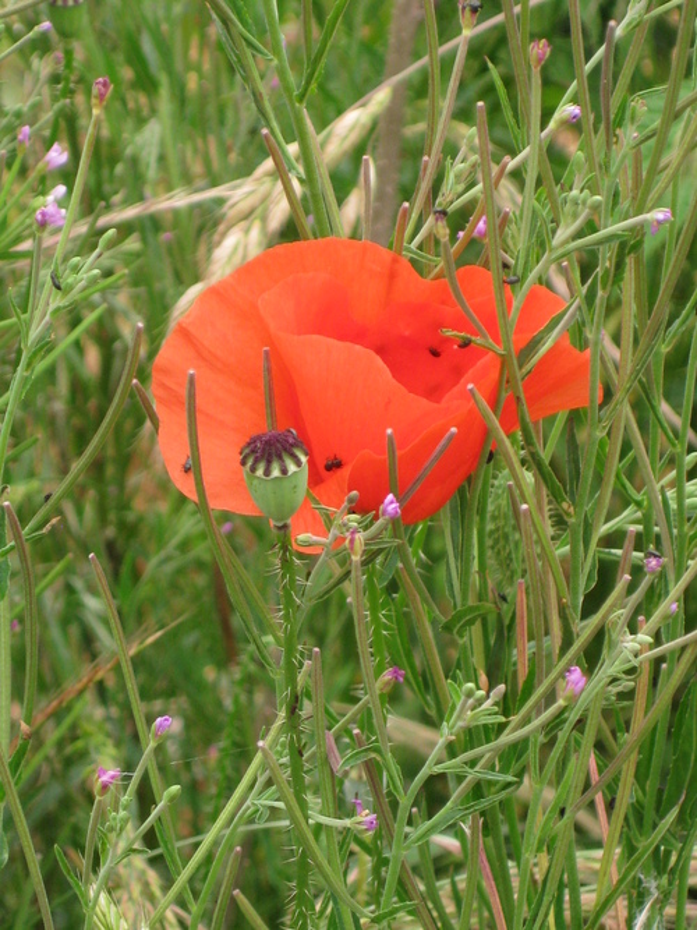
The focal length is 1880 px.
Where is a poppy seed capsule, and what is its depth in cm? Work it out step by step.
Pixel: (276, 473)
Endpoints: (271, 431), (282, 524)
Size in the image = √((282 − 271)² + (524 − 431)²) = 94 px
Physical size ≈ 1.5 cm
Depth = focal length × physical size ÷ size in the image = 1880 × 1.5 ÷ 94 = 30.0 cm
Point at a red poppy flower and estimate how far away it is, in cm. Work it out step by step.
Pixel: (346, 372)
Endpoints: (154, 381), (584, 364)
Size in the image = √((584 − 154)² + (381 − 364)²) = 430 px
Physical size ≈ 7.9 cm
Depth = focal length × physical size ÷ size in the image = 1880 × 7.9 ÷ 430 = 34.5 cm
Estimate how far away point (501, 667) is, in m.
0.384
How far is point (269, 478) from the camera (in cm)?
29.3
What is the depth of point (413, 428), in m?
0.333
